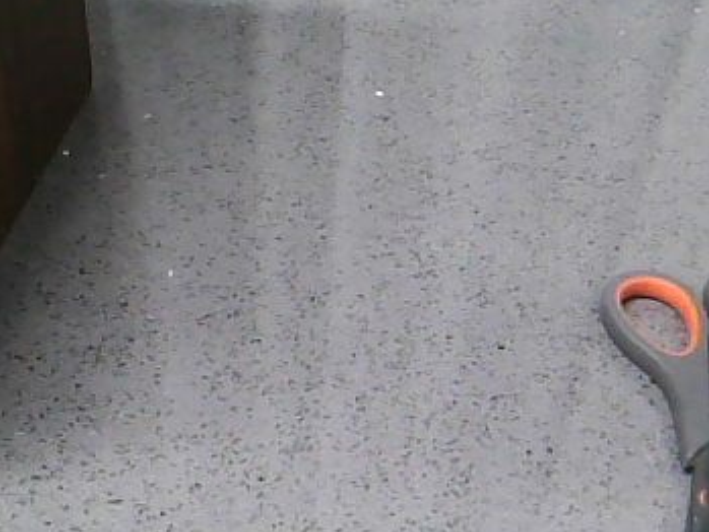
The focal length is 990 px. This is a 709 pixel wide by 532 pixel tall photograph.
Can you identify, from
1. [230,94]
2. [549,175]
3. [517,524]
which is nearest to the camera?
[517,524]

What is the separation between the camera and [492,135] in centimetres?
47.9

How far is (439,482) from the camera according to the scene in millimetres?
331

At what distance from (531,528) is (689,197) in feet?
0.65

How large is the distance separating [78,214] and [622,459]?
236mm

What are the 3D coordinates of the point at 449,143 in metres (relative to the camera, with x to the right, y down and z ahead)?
(0.046, -0.059, 0.472)

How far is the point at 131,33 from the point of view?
525 millimetres

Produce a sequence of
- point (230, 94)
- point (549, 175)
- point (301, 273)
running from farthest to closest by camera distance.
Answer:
point (230, 94) > point (549, 175) > point (301, 273)

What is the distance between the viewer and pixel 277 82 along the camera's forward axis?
50.1 cm

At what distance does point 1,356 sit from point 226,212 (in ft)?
0.37

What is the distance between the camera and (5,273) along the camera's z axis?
38.8 centimetres

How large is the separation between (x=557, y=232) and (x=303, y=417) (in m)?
0.15

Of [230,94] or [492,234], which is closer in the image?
[492,234]

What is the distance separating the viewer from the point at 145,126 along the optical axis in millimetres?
465

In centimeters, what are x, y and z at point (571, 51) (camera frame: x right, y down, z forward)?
(12.0, -11.8, 54.2)

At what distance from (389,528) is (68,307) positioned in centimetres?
14.9

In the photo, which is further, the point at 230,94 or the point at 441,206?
the point at 230,94

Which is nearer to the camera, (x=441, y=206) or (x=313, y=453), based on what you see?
(x=313, y=453)

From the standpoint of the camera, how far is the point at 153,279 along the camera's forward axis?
391mm

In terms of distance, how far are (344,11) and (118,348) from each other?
273 mm

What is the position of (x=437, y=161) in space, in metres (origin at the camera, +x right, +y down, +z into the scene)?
(0.039, -0.049, 0.461)

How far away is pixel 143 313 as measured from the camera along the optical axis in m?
0.38

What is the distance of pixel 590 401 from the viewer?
1.181 ft
